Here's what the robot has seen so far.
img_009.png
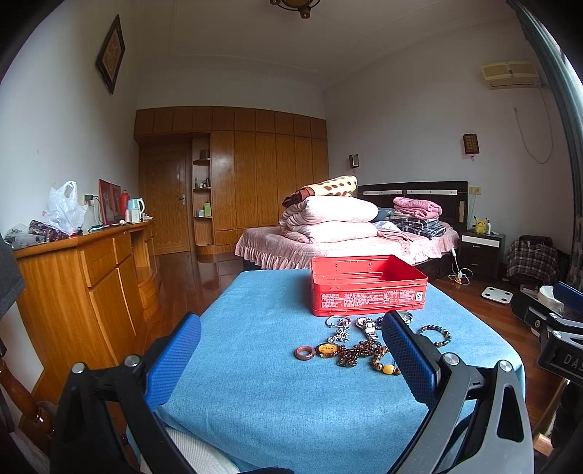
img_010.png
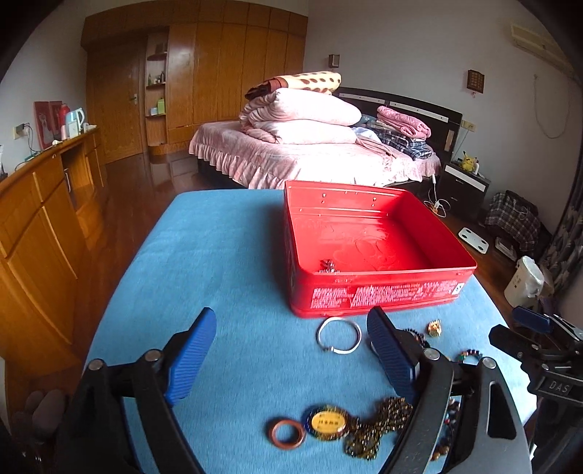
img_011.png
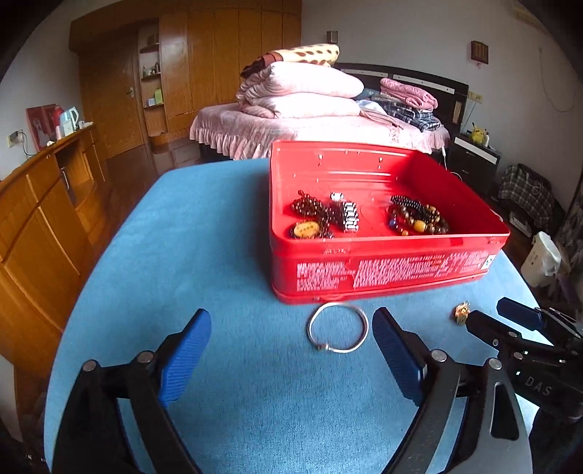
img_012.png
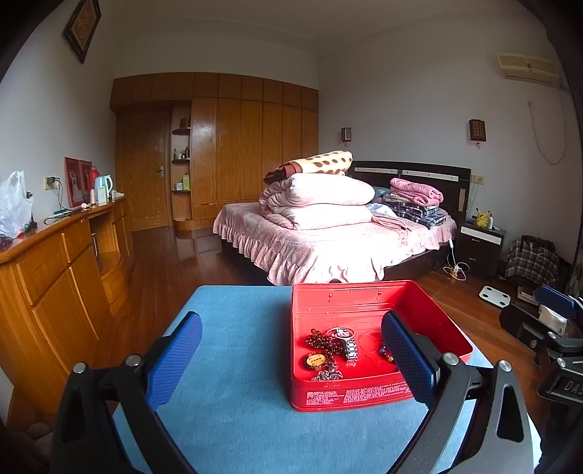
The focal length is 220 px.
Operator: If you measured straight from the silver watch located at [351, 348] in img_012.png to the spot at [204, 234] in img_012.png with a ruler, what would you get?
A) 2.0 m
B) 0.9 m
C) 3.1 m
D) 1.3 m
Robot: C
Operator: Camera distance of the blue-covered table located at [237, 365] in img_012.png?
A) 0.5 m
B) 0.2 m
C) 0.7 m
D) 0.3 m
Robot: D
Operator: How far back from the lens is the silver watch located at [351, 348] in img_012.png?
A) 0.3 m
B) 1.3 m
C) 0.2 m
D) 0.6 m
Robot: A
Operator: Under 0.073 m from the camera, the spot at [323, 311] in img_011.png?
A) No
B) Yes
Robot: A
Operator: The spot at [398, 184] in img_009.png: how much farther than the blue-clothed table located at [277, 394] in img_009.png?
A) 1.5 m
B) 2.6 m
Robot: B
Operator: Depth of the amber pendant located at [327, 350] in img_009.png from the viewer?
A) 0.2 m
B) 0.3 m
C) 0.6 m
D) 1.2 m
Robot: B
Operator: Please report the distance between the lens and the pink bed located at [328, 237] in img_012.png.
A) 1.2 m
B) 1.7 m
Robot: A
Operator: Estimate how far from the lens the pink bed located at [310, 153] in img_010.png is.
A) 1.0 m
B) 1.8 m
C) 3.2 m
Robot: A
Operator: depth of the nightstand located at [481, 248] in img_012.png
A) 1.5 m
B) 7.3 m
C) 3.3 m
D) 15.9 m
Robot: A
